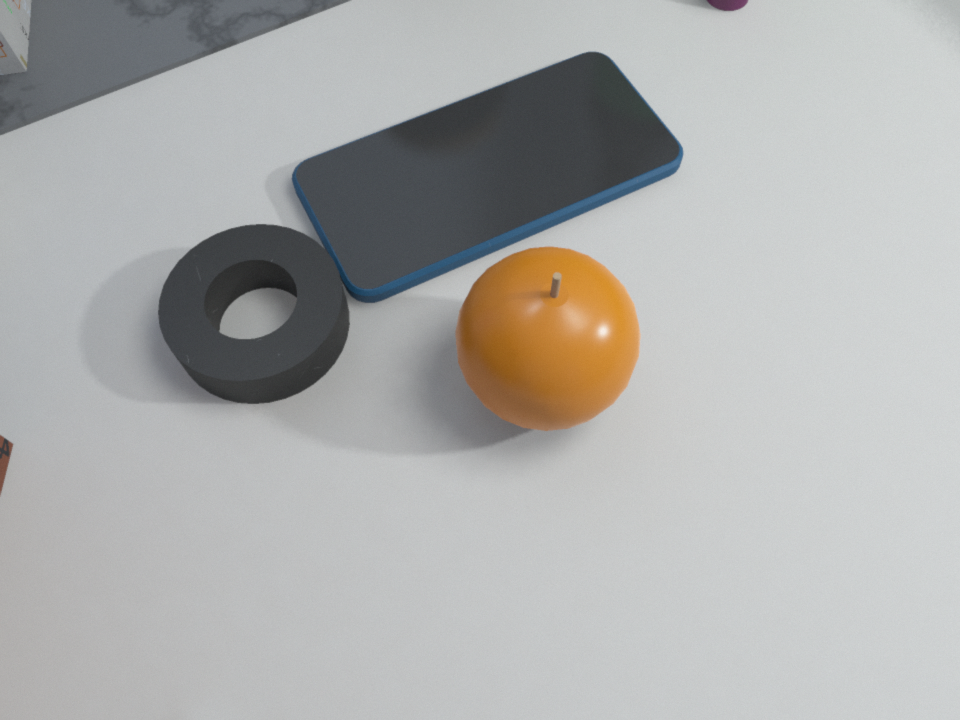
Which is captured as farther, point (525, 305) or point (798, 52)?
point (798, 52)

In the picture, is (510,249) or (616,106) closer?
(510,249)

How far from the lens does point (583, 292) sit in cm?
24.0

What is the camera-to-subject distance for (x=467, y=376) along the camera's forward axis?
0.836 feet

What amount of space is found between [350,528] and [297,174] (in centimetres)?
14.2

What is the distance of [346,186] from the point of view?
31.5cm

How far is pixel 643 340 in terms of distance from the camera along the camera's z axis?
0.294 meters

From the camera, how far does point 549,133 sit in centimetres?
32.8

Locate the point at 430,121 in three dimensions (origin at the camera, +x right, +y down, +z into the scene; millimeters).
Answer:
(-20, -97, 330)

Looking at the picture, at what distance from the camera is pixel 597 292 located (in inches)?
9.52

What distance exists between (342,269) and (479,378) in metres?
0.081

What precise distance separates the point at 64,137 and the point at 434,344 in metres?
0.184

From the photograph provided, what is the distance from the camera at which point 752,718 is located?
238mm

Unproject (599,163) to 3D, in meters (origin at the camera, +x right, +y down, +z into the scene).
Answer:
(0.047, -0.078, 0.321)

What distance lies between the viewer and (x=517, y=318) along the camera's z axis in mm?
237

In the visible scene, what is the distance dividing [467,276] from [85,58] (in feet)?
0.658
